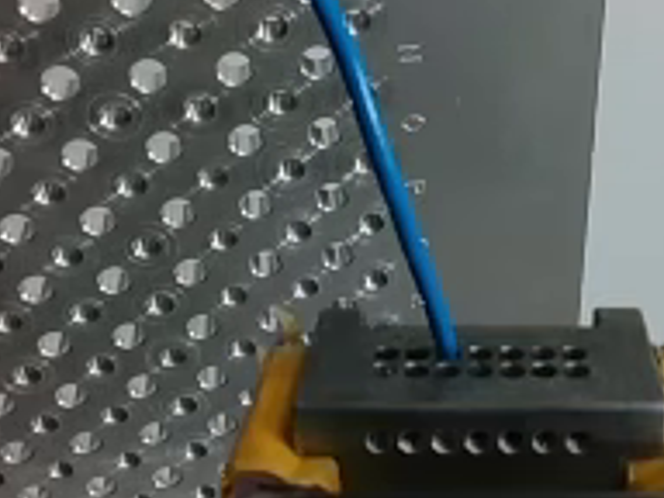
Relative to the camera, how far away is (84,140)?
263mm

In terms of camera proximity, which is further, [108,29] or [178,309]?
[178,309]

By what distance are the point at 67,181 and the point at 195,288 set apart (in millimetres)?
46

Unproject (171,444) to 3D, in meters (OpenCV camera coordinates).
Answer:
(-0.049, 0.060, 0.329)

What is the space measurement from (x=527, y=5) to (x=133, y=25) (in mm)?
93

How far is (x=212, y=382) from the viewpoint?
12.44 inches

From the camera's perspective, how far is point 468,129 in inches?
10.55

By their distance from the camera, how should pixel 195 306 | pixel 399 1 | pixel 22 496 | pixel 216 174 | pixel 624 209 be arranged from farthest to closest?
pixel 624 209
pixel 22 496
pixel 195 306
pixel 216 174
pixel 399 1

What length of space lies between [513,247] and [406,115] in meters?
0.055

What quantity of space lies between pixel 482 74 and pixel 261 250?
0.254 ft

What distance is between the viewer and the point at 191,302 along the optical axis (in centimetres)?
29.6

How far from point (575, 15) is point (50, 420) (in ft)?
0.631

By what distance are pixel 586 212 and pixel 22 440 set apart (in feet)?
0.587

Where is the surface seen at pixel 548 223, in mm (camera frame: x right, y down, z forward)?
(61, -7, 288)

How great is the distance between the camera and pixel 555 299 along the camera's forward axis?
305mm

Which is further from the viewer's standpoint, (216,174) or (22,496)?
(22,496)

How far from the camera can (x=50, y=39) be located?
0.812 ft

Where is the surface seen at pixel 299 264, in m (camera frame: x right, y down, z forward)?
(-0.009, 0.004, 0.290)

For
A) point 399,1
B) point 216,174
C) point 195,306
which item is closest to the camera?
point 399,1

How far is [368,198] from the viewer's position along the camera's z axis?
0.279 m

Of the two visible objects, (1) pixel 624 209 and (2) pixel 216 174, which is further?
(1) pixel 624 209

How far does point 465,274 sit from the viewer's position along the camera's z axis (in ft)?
0.974

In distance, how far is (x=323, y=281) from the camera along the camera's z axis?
0.295 meters
